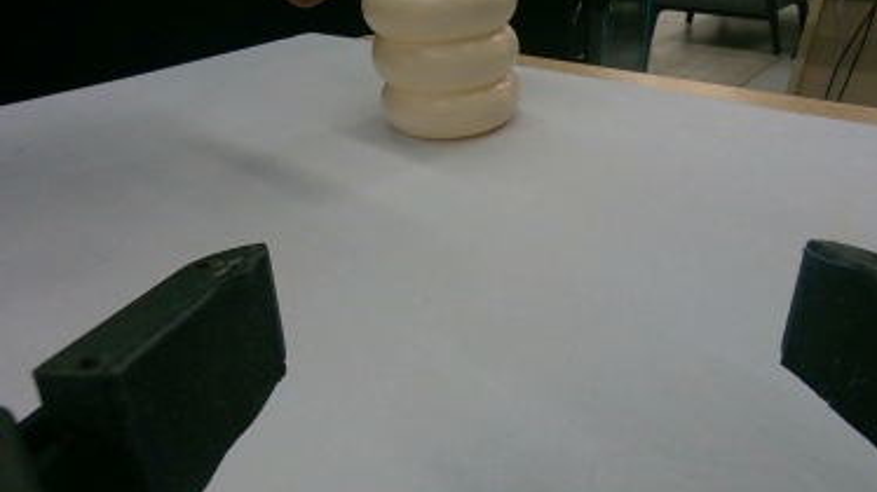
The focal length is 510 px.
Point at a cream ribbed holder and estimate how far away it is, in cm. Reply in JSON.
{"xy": [446, 41], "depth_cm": 32.1}
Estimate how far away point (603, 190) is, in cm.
28.8
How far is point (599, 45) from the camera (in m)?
1.570
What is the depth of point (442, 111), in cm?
34.2
